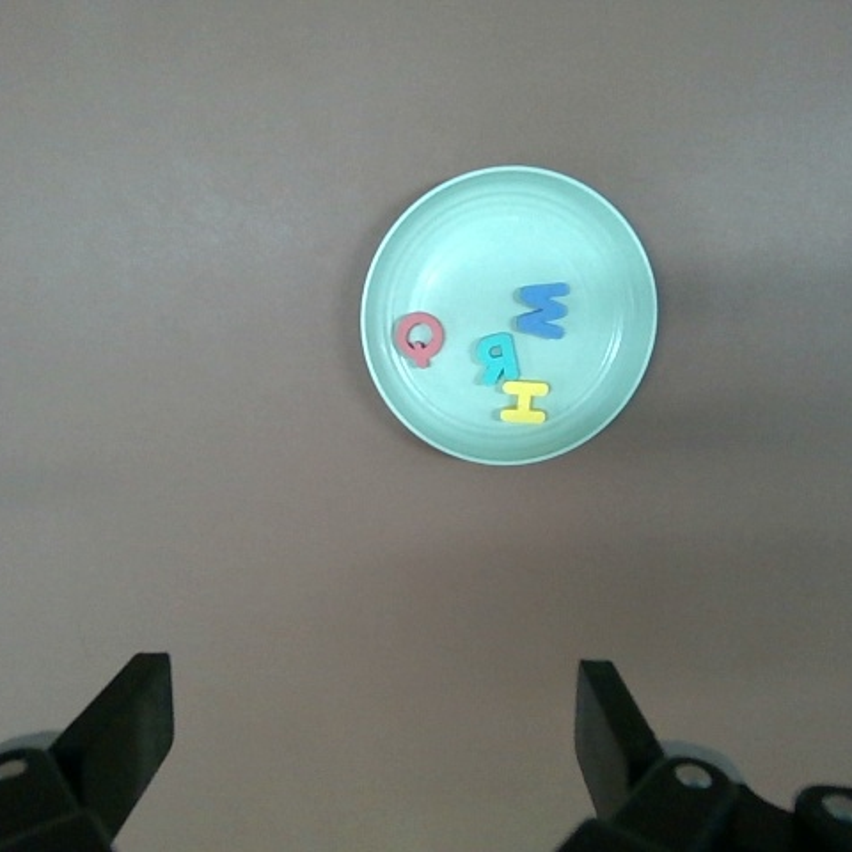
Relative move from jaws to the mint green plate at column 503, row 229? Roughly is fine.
67 millimetres right, 174 millimetres up, 320 millimetres forward
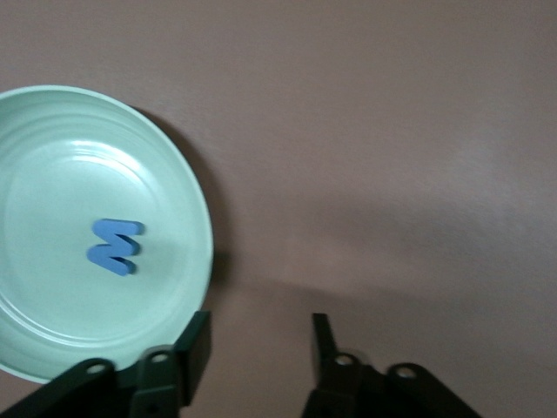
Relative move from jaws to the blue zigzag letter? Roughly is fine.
111 millimetres left, 26 millimetres up, 75 millimetres forward
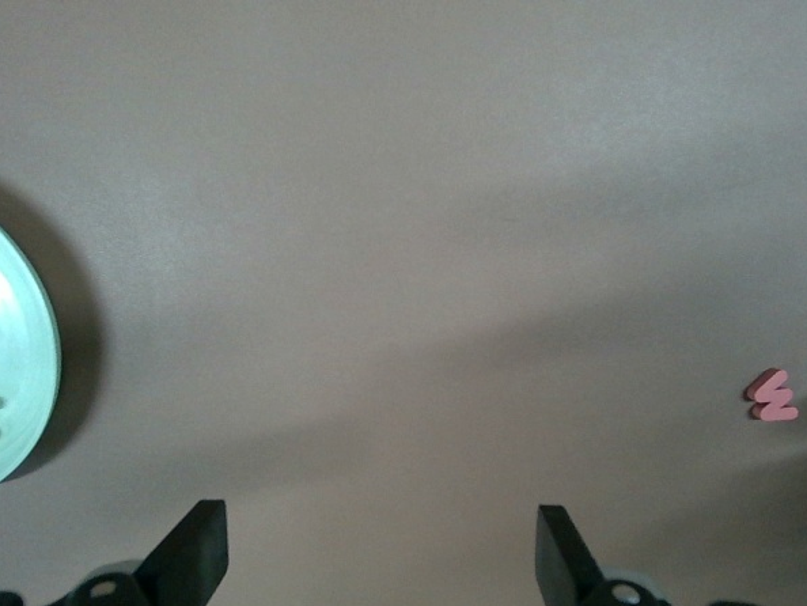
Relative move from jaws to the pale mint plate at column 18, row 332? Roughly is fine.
220 millimetres left, 50 millimetres up, 142 millimetres forward
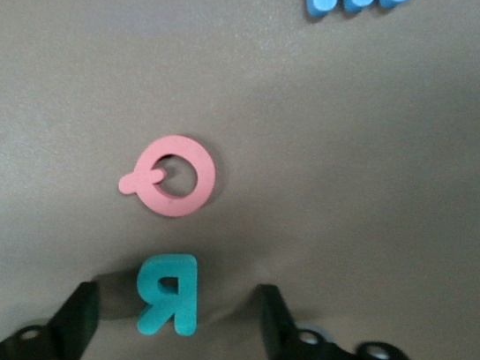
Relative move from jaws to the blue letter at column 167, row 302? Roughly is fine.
4 millimetres left, 12 millimetres up, 20 millimetres back
